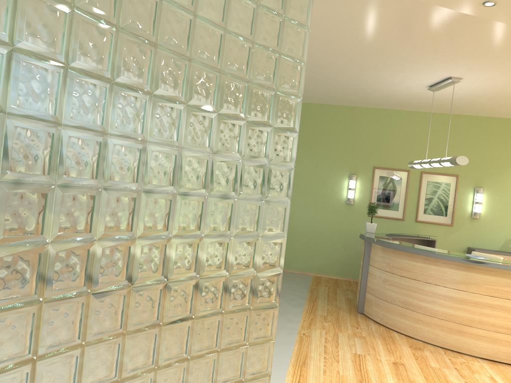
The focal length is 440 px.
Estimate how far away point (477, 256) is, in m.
5.209
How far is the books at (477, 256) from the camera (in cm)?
524.4
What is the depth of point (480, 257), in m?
5.137
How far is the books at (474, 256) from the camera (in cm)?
519.3
